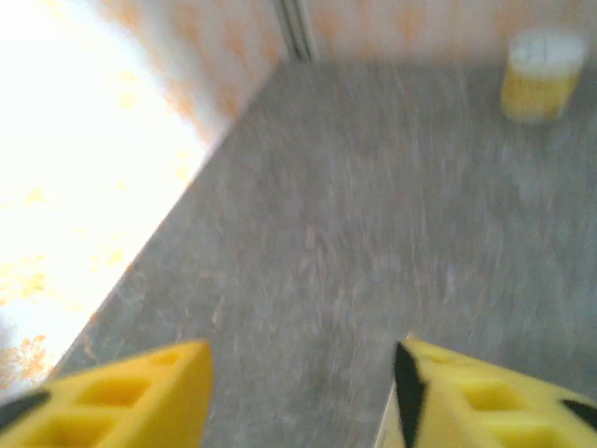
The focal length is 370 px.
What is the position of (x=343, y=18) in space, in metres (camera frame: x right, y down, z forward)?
(0.084, -0.350, 0.618)

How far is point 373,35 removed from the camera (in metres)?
0.617

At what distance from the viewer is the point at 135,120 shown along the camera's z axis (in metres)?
0.445

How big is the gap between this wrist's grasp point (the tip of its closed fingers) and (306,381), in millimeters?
265

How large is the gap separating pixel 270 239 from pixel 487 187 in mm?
250

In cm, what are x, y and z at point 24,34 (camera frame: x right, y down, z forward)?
(-24.4, -17.3, 33.0)

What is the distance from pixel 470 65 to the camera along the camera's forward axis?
52.2 centimetres

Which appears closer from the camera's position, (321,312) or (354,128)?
(321,312)

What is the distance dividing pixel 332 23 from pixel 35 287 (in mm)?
593

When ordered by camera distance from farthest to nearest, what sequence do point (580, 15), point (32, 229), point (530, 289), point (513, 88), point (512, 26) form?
point (512, 26)
point (580, 15)
point (513, 88)
point (32, 229)
point (530, 289)

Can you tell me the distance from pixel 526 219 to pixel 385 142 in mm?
191

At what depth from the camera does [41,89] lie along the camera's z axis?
35.1 centimetres

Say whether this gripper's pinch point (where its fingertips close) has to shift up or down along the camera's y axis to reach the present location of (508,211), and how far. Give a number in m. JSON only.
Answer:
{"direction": "up", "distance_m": 0.049}

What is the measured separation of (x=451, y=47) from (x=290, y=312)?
0.490 meters

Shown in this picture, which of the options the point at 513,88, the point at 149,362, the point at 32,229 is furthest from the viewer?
the point at 513,88

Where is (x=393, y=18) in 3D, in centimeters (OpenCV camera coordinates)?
(15.8, -33.0, 58.1)

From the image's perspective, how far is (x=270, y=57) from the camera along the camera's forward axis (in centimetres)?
64.1

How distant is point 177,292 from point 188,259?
44 millimetres

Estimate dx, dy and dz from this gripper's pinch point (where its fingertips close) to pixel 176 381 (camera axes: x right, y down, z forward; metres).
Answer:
(-0.026, -0.002, -0.016)

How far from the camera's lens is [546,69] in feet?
1.293

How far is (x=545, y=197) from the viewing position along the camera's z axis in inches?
14.81

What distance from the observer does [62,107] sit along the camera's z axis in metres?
0.371

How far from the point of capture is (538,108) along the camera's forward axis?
1.392ft

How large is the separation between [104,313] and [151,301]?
63mm

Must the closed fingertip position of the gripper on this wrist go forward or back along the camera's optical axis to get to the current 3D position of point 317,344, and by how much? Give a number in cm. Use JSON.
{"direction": "forward", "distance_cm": 25.8}

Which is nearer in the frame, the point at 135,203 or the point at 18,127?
the point at 18,127

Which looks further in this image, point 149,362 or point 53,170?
point 53,170
